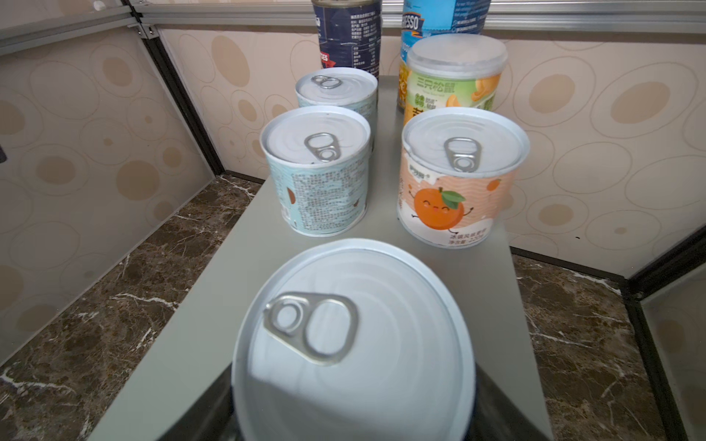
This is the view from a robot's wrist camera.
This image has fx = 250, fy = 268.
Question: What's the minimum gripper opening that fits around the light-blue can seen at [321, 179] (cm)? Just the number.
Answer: 6.6

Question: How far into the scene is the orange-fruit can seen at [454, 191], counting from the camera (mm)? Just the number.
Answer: 142

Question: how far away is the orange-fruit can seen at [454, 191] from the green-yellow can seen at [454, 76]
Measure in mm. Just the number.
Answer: 87

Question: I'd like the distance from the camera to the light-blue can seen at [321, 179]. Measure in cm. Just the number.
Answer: 15.3

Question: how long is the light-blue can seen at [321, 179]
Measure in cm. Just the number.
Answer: 9.5

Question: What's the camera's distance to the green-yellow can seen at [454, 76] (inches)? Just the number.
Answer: 6.9

